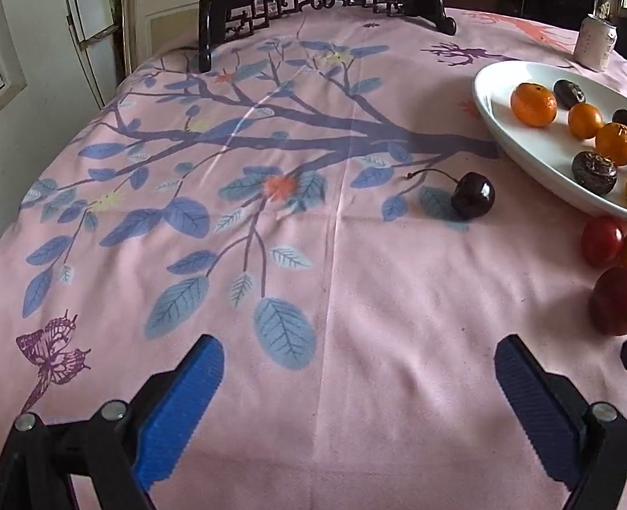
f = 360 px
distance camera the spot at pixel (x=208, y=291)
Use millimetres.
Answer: 196
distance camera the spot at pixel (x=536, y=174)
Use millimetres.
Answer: 204
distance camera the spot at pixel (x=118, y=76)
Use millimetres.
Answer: 1227
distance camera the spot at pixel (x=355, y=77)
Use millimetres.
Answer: 343
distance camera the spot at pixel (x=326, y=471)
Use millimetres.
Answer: 133
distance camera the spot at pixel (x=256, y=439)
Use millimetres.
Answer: 144
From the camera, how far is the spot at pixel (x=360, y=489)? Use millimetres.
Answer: 126
